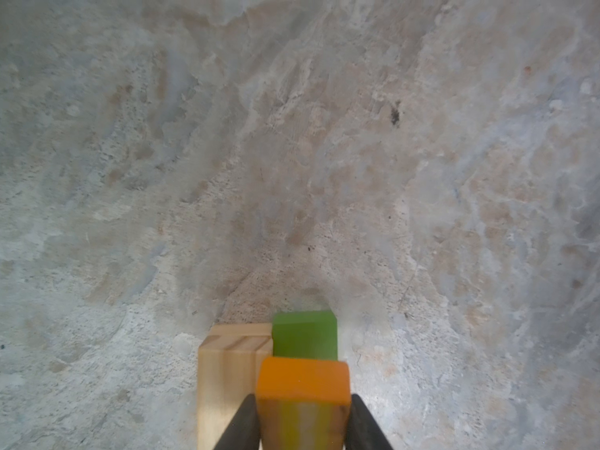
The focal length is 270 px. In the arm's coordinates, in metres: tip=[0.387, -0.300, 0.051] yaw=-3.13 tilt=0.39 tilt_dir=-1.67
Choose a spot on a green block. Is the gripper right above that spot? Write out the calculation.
Green block: at (305, 332)
Spot straight below the gripper: (299, 409)
Offset right in the image ~ 0.004 m
Offset up in the image ~ 0.016 m
Image right, in the arm's axes = (cos(yaw), sin(yaw)) = (cos(-3.13), sin(-3.13)) = (-1.000, -0.012)
Image up, in the arm's axes = (-sin(yaw), cos(yaw)) = (0.012, -1.000)
Move = offset right * image right + offset up * image up = 0.004 * (-1.000, -0.012) + 0.016 * (0.012, -1.000) = (-0.004, -0.016) m
Target = tip + move = (0.387, -0.300) + (-0.004, -0.016) = (0.383, -0.316) m
Distance to move = sqrt((-0.004)**2 + (-0.016)**2) = 0.016 m
Lined up (within 0.02 m)? 0.016 < 0.02, so yes
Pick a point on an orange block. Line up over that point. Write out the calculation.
Orange block: at (302, 388)
Spot straight below the gripper: (299, 409)
Offset right in the image ~ 0.000 m
Offset up in the image ~ 0.013 m
Image right, in the arm's axes = (cos(yaw), sin(yaw)) = (cos(-3.13), sin(-3.13)) = (-1.000, -0.012)
Image up, in the arm's axes = (-sin(yaw), cos(yaw)) = (0.012, -1.000)
Move = offset right * image right + offset up * image up = 0.000 * (-1.000, -0.012) + 0.013 * (0.012, -1.000) = (0.000, -0.013) m
Target = tip + move = (0.387, -0.300) + (0.000, -0.013) = (0.387, -0.313) m
Distance to move = sqrt(0.000**2 + (-0.013)**2) = 0.013 m
Lined up to begin with (within 0.02 m)? 0.013 < 0.02, so yes
